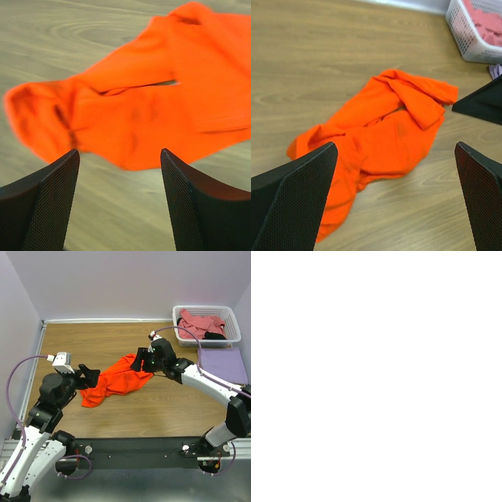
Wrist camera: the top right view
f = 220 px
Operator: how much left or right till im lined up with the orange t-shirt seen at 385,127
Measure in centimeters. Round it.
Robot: 3 cm left.
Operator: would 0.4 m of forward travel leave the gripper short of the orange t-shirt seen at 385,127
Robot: No.
